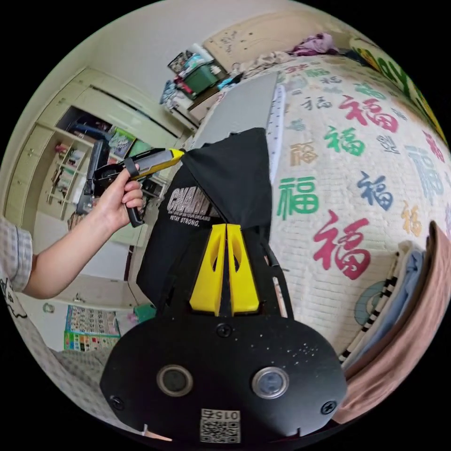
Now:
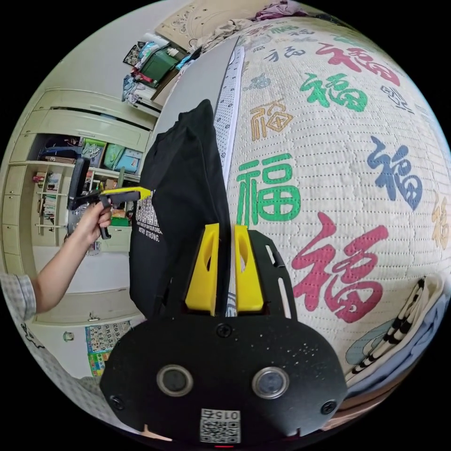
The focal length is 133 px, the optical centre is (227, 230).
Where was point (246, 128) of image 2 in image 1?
[287, 157]
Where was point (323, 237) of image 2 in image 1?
[331, 223]
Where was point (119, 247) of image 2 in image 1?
[123, 238]
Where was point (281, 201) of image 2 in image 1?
[307, 202]
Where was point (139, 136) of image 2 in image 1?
[166, 140]
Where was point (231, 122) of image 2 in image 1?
[276, 150]
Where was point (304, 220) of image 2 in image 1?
[320, 213]
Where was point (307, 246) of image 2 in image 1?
[322, 228]
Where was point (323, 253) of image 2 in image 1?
[331, 232]
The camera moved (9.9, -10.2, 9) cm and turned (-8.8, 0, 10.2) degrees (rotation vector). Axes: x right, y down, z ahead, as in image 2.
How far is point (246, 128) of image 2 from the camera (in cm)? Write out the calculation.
Same point in image 1: (287, 157)
Lens distortion: too large to triangulate
Depth ≈ 21.8 cm
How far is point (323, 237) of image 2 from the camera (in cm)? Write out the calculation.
Same point in image 1: (331, 223)
Lens distortion: too large to triangulate
Depth ≈ 14.3 cm
